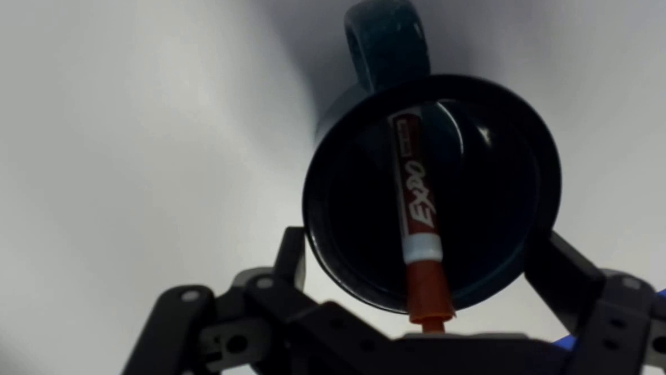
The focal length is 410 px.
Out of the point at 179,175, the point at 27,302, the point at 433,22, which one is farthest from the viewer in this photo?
the point at 27,302

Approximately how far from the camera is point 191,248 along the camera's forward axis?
262mm

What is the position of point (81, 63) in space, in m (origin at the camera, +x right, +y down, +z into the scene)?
(-0.134, -0.066, 0.224)

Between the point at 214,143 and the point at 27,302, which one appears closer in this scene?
the point at 214,143

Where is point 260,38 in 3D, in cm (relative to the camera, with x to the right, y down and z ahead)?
(-3.9, -7.9, 22.3)

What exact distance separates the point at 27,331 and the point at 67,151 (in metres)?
0.13

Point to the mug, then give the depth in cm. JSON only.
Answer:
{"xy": [480, 224], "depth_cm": 19.8}

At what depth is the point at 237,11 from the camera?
0.22 meters

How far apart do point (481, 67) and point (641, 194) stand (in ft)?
0.46

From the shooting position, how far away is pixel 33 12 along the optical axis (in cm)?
21.5

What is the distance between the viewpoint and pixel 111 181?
0.806 ft

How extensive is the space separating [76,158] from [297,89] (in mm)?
134

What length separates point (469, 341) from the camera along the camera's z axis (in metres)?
0.09

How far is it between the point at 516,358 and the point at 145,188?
22.3cm

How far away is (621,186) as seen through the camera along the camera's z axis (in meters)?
0.26

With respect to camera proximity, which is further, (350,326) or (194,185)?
(194,185)

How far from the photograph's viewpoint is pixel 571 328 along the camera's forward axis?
13.0 centimetres

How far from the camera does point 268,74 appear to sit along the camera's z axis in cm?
23.0
